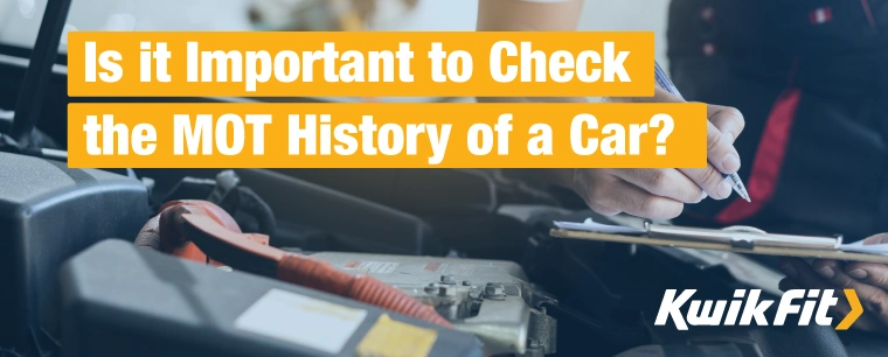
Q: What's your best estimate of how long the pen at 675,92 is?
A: about 5.7 inches
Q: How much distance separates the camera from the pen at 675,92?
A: about 35.7 inches
